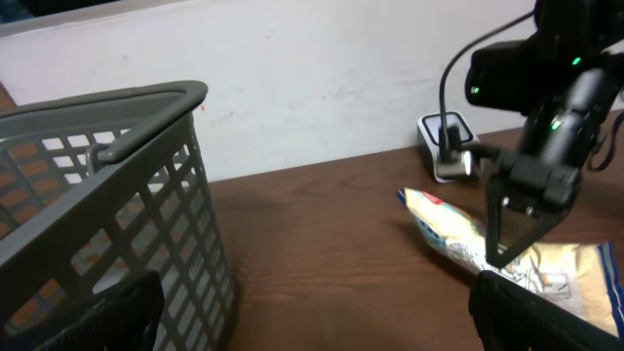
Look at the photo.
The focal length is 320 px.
(1) how far till the fingertips are even with the packet
Report lengths in cm.
Solution: 13.3
(2) Need to know: does aligning with the packet require a leftward move of the jaws? (yes/no)
Solution: No
